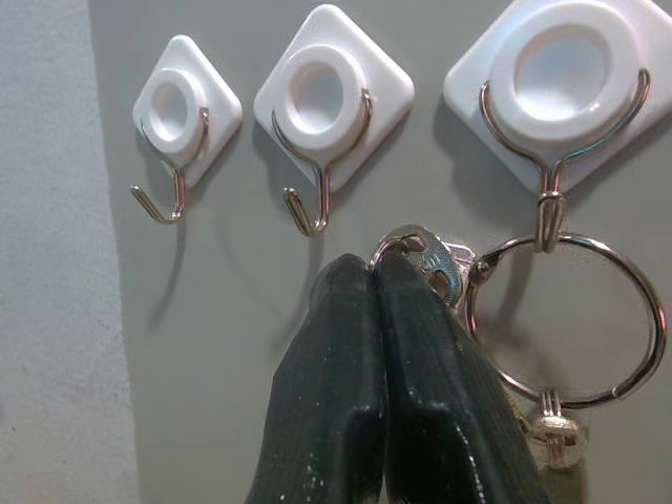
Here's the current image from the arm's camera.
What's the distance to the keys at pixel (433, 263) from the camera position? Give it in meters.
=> 0.116 m
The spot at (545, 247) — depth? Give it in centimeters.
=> 10.3 cm
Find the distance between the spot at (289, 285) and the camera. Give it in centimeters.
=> 14.6 cm
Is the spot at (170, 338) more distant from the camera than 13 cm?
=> Yep
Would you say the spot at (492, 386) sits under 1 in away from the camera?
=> Nope
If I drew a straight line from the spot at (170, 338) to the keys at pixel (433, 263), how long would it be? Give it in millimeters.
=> 123 mm
